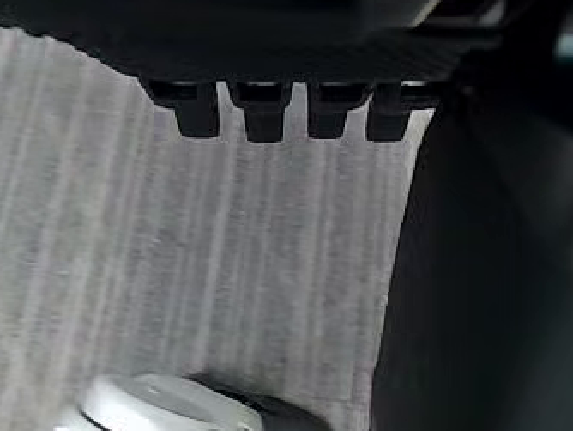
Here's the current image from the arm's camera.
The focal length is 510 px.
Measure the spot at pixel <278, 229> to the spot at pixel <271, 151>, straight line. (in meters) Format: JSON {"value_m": 0.106}
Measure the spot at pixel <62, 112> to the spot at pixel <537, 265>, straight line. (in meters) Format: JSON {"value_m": 0.711}
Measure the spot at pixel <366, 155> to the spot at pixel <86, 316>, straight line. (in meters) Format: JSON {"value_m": 0.403}
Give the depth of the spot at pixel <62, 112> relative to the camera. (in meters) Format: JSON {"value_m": 0.666}
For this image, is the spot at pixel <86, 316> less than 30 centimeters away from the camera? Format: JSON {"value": false}
